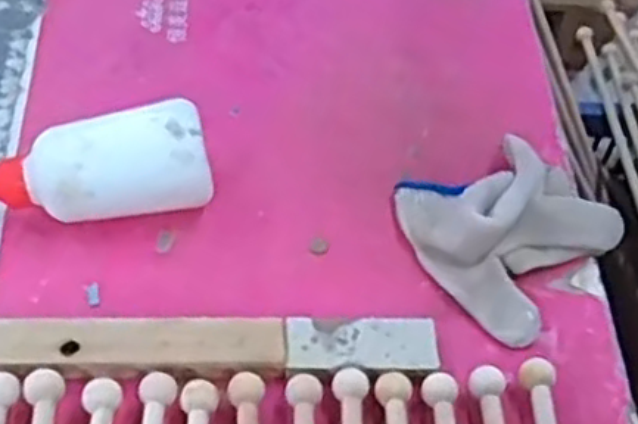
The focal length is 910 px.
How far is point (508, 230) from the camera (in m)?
0.52
